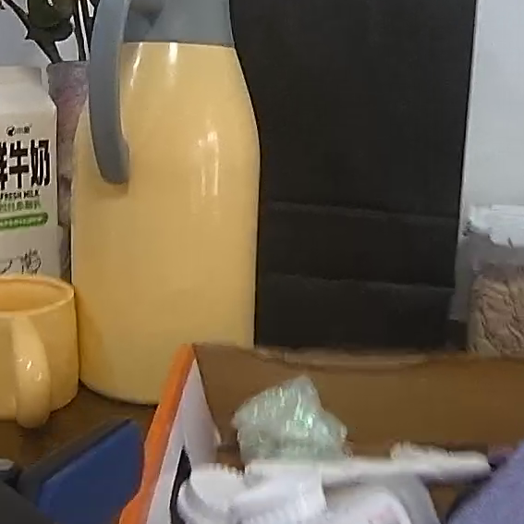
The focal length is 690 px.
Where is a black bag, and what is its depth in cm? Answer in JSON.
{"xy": [361, 153], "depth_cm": 58.6}
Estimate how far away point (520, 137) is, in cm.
69.7
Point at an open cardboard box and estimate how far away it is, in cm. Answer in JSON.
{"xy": [435, 375], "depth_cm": 42.1}
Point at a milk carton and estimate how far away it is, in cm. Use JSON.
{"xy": [10, 181], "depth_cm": 51.0}
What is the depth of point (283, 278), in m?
0.604
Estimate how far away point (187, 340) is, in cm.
46.6
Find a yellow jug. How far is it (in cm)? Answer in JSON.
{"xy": [163, 209], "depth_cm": 44.1}
